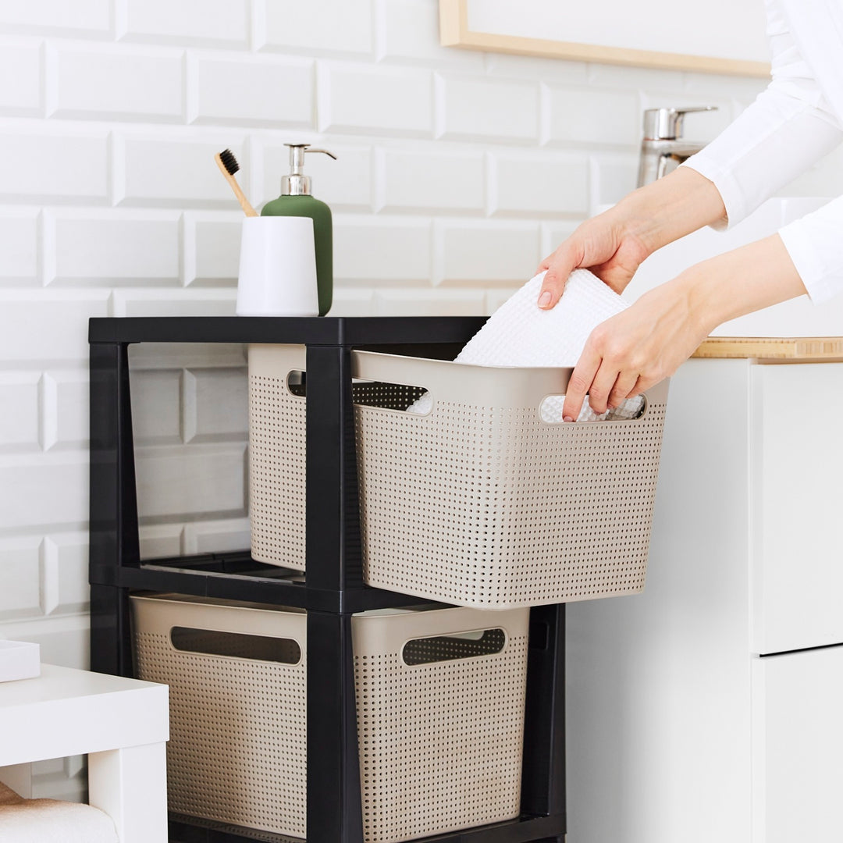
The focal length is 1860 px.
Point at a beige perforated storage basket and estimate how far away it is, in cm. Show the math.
Pixel: (464, 481)
Opposite edges: (252, 440), (650, 517)
Apparent size = √((650 - 252)² + (517 - 440)²) = 405 px
Real size ≈ 37.7 cm
Distance from the camera = focal length × real size / apparent size = 1860 × 37.7 / 405 = 173.1 cm
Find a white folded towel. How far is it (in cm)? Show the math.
Pixel: (546, 338)
Opposite edges: (408, 409), (627, 306)
Apparent size = √((627 - 408)² + (409 - 306)²) = 242 px
Real size ≈ 23.4 cm
Distance from the camera = focal length × real size / apparent size = 1860 × 23.4 / 242 = 179.9 cm
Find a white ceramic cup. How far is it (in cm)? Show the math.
Pixel: (277, 267)
Opposite edges: (276, 315), (278, 217)
Apparent size = √((278 - 276)² + (315 - 217)²) = 98 px
Real size ≈ 10.3 cm
Distance from the camera = focal length × real size / apparent size = 1860 × 10.3 / 98 = 195.5 cm
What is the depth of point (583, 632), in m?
2.137
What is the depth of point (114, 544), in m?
1.988
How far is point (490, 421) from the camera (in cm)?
167.3
